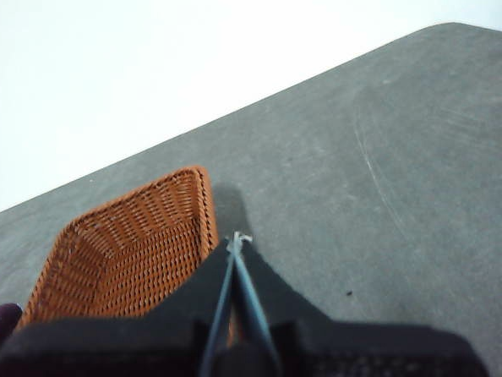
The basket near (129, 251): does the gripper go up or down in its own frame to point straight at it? down
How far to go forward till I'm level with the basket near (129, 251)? 27.6 cm
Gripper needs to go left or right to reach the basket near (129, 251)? left
